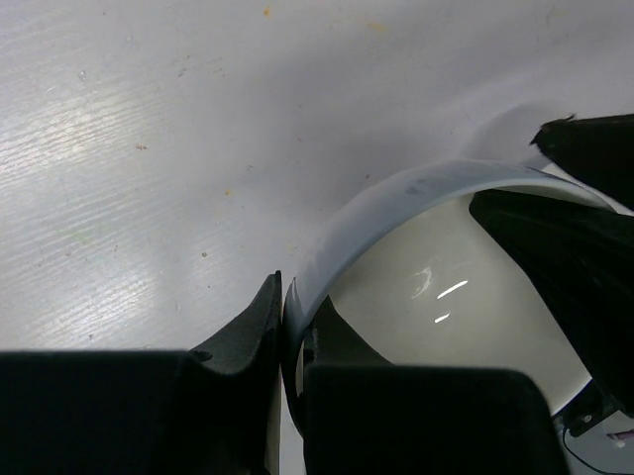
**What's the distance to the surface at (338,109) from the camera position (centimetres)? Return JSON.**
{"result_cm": 25.3}

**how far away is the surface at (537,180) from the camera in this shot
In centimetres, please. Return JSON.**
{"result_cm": 10.5}

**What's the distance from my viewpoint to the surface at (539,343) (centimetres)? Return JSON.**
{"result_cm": 16.2}

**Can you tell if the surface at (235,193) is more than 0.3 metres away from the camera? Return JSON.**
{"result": false}

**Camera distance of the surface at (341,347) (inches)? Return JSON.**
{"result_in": 3.2}

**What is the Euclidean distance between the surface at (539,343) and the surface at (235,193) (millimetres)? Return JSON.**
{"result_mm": 185}

